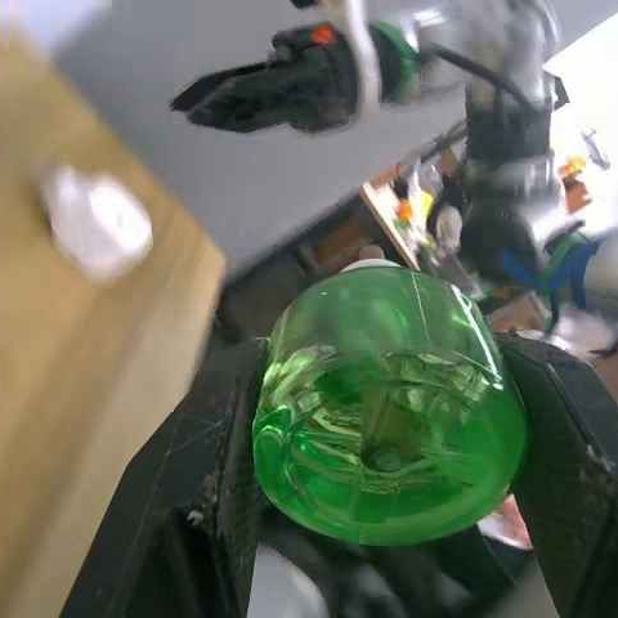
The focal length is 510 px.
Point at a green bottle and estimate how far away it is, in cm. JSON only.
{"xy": [392, 430], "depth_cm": 7.3}
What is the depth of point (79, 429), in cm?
30.2
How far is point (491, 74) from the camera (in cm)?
32.2
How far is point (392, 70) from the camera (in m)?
0.306
